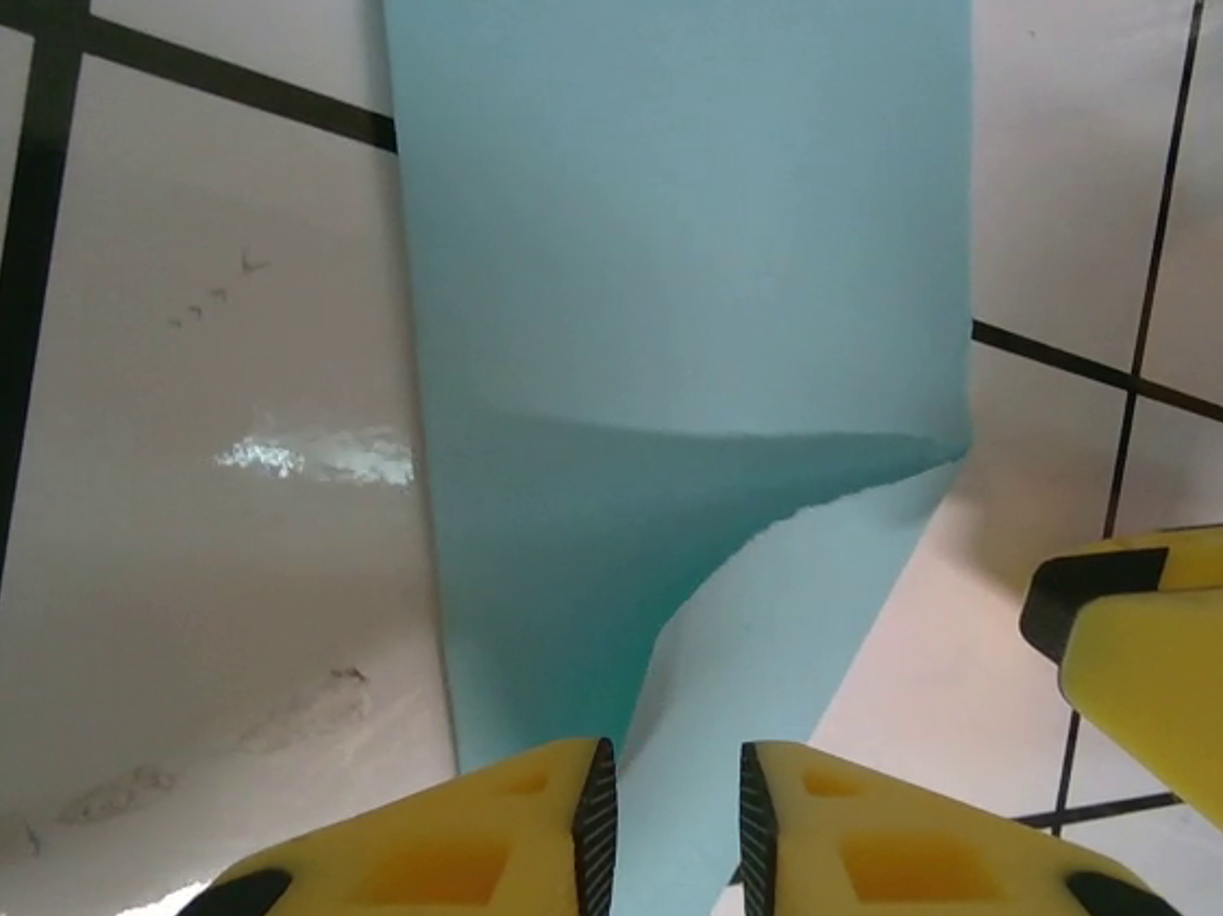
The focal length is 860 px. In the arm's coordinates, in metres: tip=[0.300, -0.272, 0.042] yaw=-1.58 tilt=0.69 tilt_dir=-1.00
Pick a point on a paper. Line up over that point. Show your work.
Paper: at (686, 151)
Spot straight below the gripper: (544, 689)
Error right in the image: about 0.023 m
Error up in the image: about 0.076 m
Image right, in the arm's axes = (cos(yaw), sin(yaw)) = (cos(-1.58), sin(-1.58)) = (-0.009, -1.000)
Image up, in the arm's axes = (-sin(yaw), cos(yaw)) = (1.000, -0.009)
Move = error right * image right + error up * image up = 0.023 * (-0.009, -1.000) + 0.076 * (1.000, -0.009) = (0.076, -0.024) m
Target = tip + move = (0.300, -0.272) + (0.076, -0.024) = (0.376, -0.296) m
Length of the move = sqrt(0.076^2 + (-0.024)^2) = 0.080 m
Already lined up (within 0.02 m)? 0.080 >= 0.02, so no
